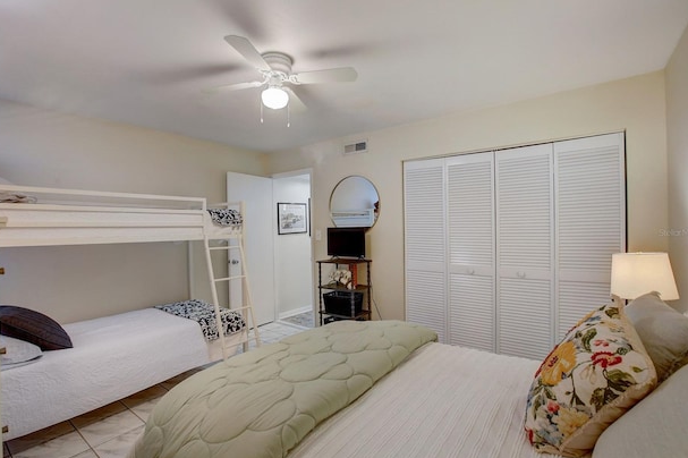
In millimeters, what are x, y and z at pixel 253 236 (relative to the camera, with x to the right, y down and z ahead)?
(-1231, 99, 4299)

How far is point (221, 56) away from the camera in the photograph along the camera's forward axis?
77.9 inches

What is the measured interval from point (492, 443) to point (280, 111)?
282 cm

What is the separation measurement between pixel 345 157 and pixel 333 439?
324 cm

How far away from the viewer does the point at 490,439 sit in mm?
1034

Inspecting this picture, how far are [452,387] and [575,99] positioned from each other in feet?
8.29

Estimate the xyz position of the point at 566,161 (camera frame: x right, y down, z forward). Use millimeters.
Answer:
(1808, -550, 2660)

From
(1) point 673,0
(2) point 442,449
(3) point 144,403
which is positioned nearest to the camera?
(2) point 442,449

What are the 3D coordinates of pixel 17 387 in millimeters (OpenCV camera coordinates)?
(-1865, 902, 1773)

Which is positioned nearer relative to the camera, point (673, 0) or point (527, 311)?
point (673, 0)

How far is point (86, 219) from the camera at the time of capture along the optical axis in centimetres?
211

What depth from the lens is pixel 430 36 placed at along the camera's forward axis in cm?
185

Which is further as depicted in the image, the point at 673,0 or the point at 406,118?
the point at 406,118

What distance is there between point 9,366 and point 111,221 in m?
0.99

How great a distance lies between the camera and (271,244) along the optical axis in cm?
456

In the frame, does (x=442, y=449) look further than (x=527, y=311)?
No

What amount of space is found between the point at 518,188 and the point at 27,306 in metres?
4.30

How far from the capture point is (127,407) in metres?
2.37

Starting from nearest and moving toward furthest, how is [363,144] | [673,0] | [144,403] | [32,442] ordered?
[673,0], [32,442], [144,403], [363,144]

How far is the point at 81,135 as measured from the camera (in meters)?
2.91

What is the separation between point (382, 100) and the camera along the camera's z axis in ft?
9.04

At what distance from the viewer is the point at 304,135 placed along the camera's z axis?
12.3ft

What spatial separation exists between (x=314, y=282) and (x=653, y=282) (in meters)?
3.21
